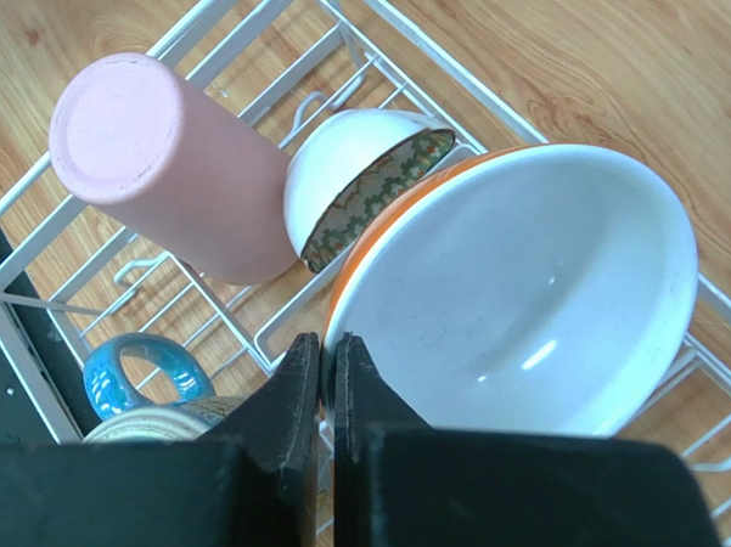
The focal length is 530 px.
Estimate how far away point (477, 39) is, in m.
0.343
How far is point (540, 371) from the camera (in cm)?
18.9
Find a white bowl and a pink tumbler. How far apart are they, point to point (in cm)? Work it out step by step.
White bowl: pixel (513, 292), depth ≈ 18.4 cm
Pink tumbler: pixel (161, 158), depth ≈ 18.8 cm
Gap across the image ≈ 13.4 cm
Depth gap = 18.8 - 18.4 = 0.4 cm
Straight-line distance = sqrt(gap across the image^2 + depth gap^2) = sqrt(13.4^2 + 0.4^2) = 13.4 cm
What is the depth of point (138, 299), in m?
0.383
